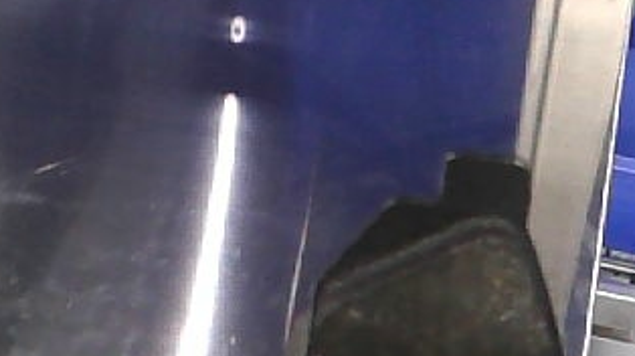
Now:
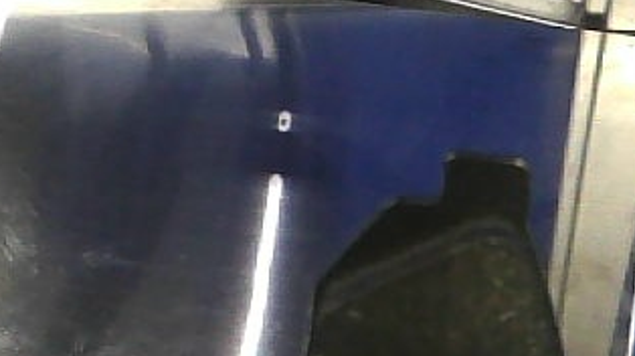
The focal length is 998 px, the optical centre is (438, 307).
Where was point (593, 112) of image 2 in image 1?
[559, 11]
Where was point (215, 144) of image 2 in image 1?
[143, 55]
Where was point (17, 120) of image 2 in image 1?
out of view
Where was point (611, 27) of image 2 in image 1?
out of view
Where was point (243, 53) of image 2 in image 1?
out of view
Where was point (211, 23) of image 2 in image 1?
out of view
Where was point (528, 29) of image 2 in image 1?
out of view
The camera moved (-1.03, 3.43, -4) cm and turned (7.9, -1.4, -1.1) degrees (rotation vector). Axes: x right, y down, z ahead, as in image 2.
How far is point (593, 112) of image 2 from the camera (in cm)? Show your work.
Same point in image 1: (559, 11)
Lens distortion: small
With the camera's turn undone = (559, 11) rotated by (-7.9, 1.4, 1.1) degrees = (584, 158)
Parallax in y = 158 − 112 = 46 px
Pixels from centre = 158 − 307 = -149 px
Depth = (focal length × move down − pixels from centre × move ahead) / parallax = (998 × 3.43 − (-149) × (-4)) / 46 = (3423.14 − 596) / 46 = 2827.14 / 46 = 61.5 cm
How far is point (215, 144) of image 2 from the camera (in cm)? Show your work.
Same point in image 1: (143, 55)
Lens distortion: small
With the camera's turn undone = (143, 55) rotated by (-7.9, 1.4, 1.1) degrees = (180, 193)
Parallax in y = 193 − 144 = 49 px
Pixels from centre = 193 − 307 = -114 px
Depth = (focal length × move down − pixels from centre × move ahead) / parallax = (998 × 3.43 − (-114) × (-4)) / 49 = (3423.14 − 456) / 49 = 2967.14 / 49 = 60.6 cm
